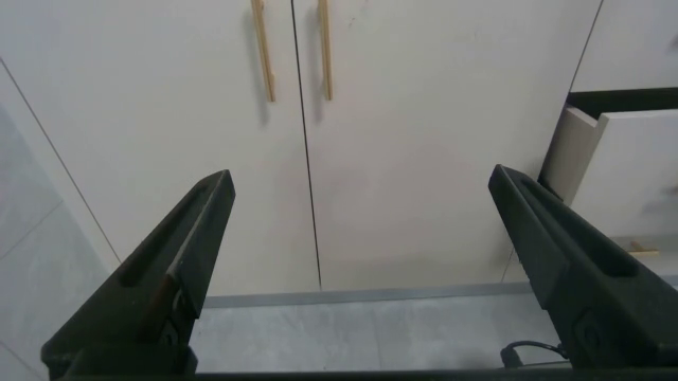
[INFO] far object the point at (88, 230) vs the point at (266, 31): The point at (88, 230)
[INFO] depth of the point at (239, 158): 21.6 inches
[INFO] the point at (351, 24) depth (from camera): 17.4 inches
